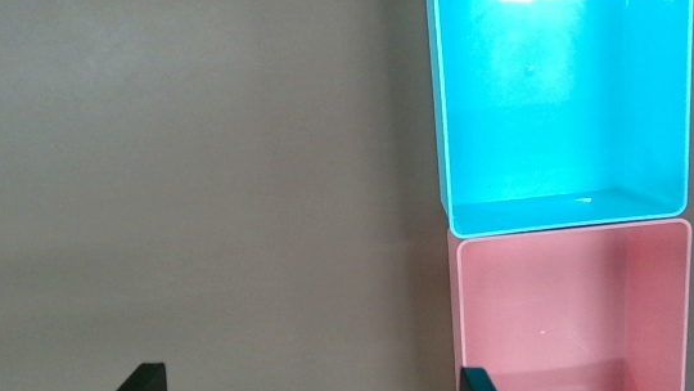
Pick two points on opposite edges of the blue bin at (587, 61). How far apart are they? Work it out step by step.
True size ≈ 24.5 cm
Edges: (432, 61), (690, 61)
Apparent size = 690 - 432 = 258 px
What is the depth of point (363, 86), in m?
0.570
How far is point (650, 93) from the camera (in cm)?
52.2
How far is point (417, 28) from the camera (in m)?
0.557
